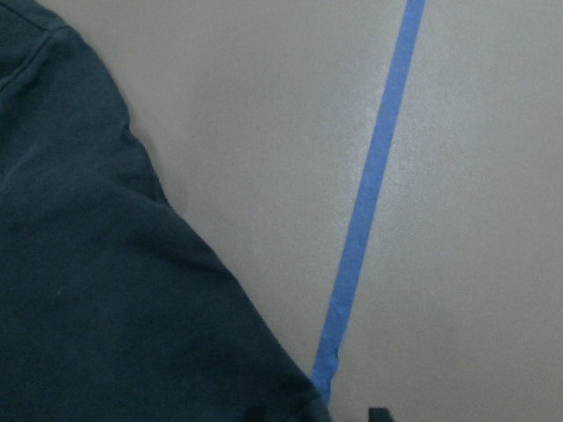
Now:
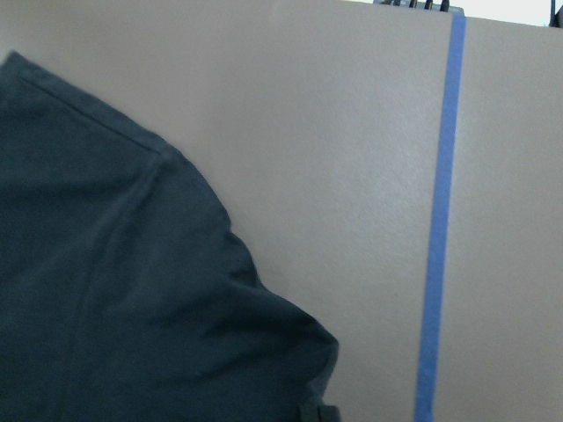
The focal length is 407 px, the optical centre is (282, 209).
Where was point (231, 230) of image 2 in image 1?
[129, 129]
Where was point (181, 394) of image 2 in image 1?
[38, 313]
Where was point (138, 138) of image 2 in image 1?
[32, 16]
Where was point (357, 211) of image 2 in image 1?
[284, 121]
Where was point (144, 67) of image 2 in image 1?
out of view
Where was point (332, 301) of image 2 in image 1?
[238, 221]
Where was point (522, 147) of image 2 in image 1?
[489, 66]
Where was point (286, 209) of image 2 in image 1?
[199, 112]
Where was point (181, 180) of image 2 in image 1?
[76, 67]
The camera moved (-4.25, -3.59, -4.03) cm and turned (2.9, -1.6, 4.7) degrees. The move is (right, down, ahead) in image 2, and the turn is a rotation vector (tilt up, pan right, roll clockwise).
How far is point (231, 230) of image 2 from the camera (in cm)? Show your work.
Same point in image 1: (129, 129)
Lens distortion: small
Without the rotation = (129, 129) rotated by (-2.9, 1.6, -4.7) degrees = (138, 163)
Parallax in x = 138 - 231 = -93 px
Pixels from centre = 138 - 282 = -144 px
Depth = (focal length * move right - pixels from centre * move ahead) / parallax = (407 * (-4.25) - (-144) * (-4.03)) / (-93) = (-1729.75 - 580.32) / (-93) = -2310.07 / (-93) = 24.8 cm
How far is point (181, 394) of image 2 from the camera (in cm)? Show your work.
Same point in image 1: (38, 313)
Lens distortion: small
Without the rotation = (38, 313) rotated by (-2.9, 1.6, -4.7) degrees = (60, 353)
Parallax in x = 60 - 181 = -121 px
Pixels from centre = 60 - 282 = -222 px
Depth = (focal length * move right - pixels from centre * move ahead) / parallax = (407 * (-4.25) - (-222) * (-4.03)) / (-121) = (-1729.75 - 894.66) / (-121) = -2624.41 / (-121) = 21.7 cm
